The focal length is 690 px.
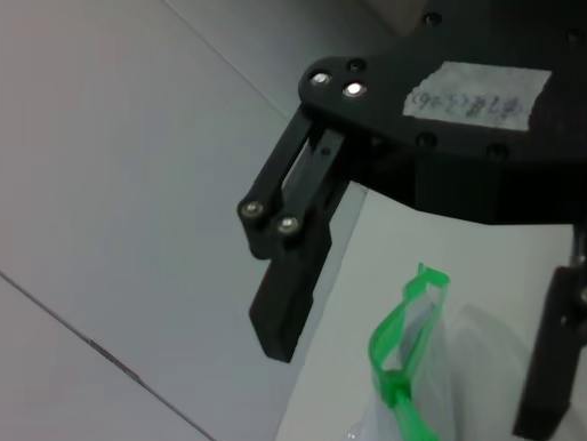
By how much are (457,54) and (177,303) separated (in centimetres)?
41.9

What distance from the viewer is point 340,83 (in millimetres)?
188

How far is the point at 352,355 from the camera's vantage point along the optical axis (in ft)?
1.794

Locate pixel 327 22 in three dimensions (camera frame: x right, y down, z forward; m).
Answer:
(0.049, -0.290, 1.036)

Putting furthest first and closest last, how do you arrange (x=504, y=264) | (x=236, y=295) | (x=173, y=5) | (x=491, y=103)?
(x=173, y=5) → (x=236, y=295) → (x=504, y=264) → (x=491, y=103)

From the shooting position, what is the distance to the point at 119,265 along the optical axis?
54.7cm

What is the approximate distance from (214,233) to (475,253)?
0.243 m

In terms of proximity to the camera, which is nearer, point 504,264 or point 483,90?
point 483,90

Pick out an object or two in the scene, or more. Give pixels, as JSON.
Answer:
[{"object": "zipper", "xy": [402, 368]}]

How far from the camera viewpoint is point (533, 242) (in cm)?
46.2

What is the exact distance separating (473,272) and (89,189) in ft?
1.019

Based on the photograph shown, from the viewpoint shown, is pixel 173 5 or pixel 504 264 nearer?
pixel 504 264

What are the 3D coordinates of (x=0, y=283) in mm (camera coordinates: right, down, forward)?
(-202, 44, 474)

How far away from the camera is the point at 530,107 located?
0.170 metres

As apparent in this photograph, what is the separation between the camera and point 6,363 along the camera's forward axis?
446 millimetres

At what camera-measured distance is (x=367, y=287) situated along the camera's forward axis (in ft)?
2.026

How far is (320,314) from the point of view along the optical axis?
658 mm
